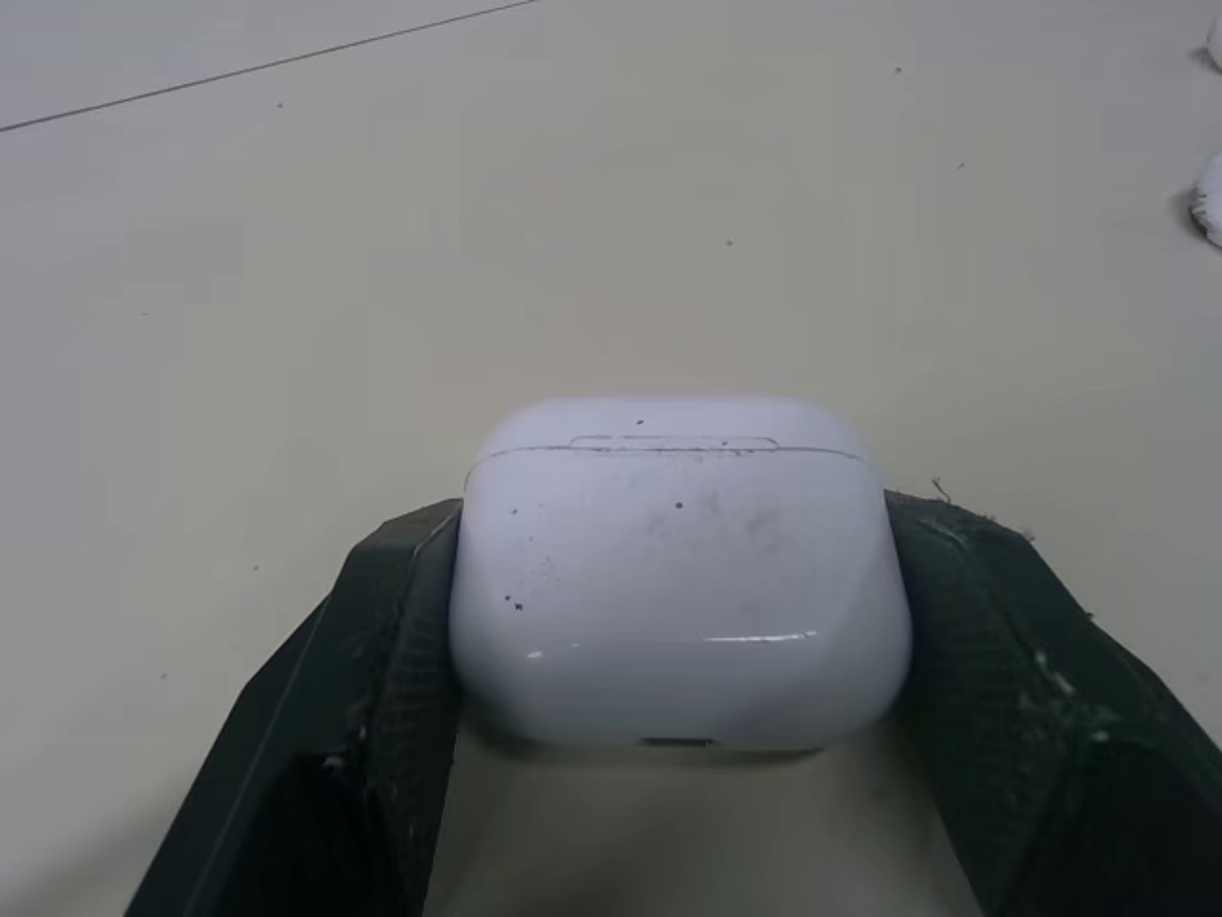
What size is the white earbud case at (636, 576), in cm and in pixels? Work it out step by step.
Actual span ≈ 4.7 cm
Edge pixels: (455, 576), (900, 576)
Apparent span = 900 − 455 = 445 px
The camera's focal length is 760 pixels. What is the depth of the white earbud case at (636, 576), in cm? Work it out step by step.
Distance = focal length × actual span ÷ apparent span = 760 × 4.7 ÷ 445 = 8.0 cm
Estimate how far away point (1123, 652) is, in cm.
6.3
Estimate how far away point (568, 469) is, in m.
0.084
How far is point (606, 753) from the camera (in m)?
0.090
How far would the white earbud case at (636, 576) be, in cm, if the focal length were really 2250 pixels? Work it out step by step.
Distance = focal length × actual span ÷ apparent span = 2250 × 4.7 ÷ 445 = 23.8 cm
